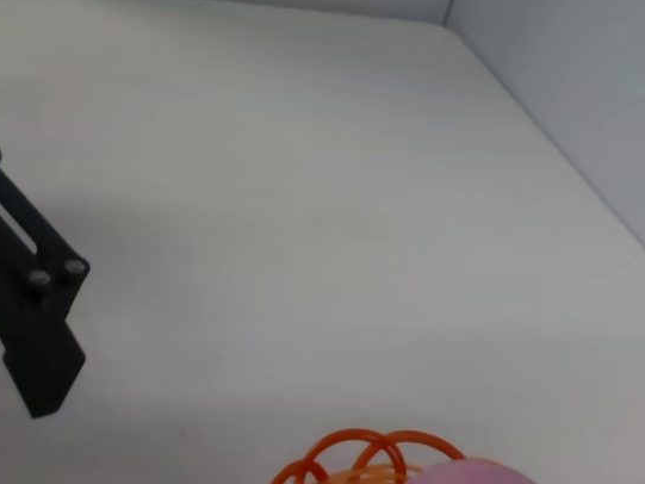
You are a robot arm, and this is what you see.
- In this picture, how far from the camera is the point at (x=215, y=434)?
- 29.8 centimetres
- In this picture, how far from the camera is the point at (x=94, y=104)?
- 48.5 centimetres
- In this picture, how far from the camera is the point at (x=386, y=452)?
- 25.7 centimetres
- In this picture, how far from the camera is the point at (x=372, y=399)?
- 32.8 centimetres
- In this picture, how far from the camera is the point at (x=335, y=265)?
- 40.1 centimetres
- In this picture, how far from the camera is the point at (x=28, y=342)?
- 17.0 centimetres
